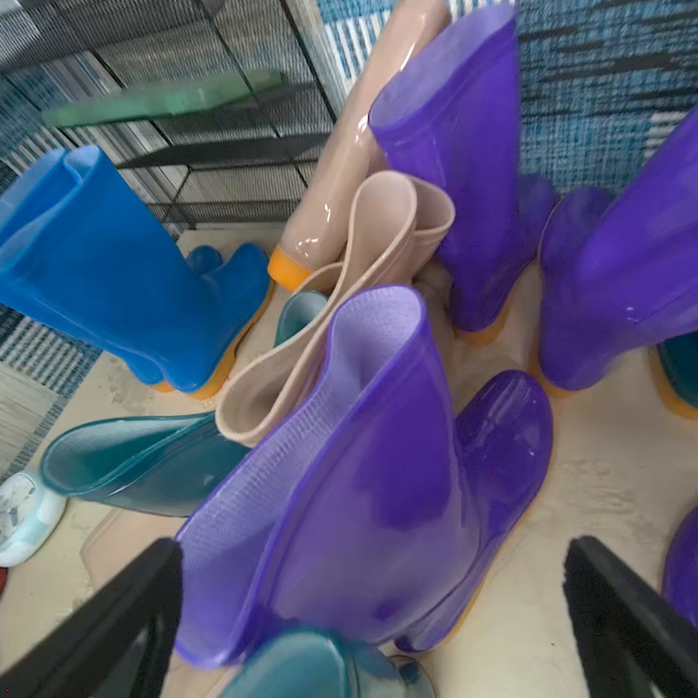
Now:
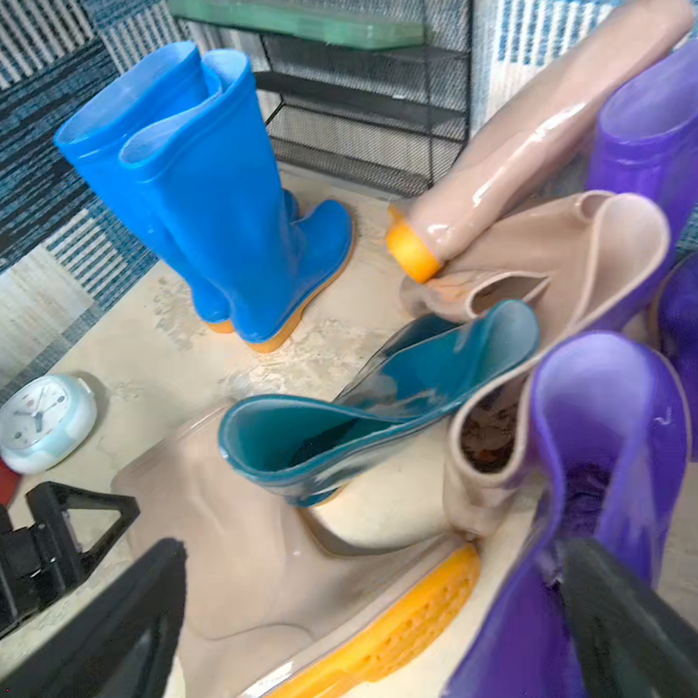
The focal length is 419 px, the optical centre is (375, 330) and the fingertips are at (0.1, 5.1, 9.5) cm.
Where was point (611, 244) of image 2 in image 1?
[367, 220]
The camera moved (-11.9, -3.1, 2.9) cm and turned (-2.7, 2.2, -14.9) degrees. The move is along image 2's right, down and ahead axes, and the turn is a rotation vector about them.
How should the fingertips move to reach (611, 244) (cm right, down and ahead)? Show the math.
Same point in image 1: (367, 220)
Lens distortion: small
Corrected for the turn = (367, 220) rotated by (2.7, -2.2, 14.9) degrees = (382, 198)
Shift in x = 382 - 611 = -229 px
Pixels from centre = 382 - 375 = 7 px
Depth = (focal length * move right - pixels from centre * move ahead) / shift = (419 * (-11.9) - 7 * 2.9) / (-229) = (-4986.1 - 20.3) / (-229) = -5006.4 / (-229) = 21.9 cm
Right of the camera ~ 12.4 cm
Down from the camera ~ -4.2 cm
From the fingertips = (right, down, depth) - fingertips = (12.4, -4.2, 21.9) - (0.1, 5.1, 9.5) = (12.3, -9.3, 12.4) cm
Between the fingers? no
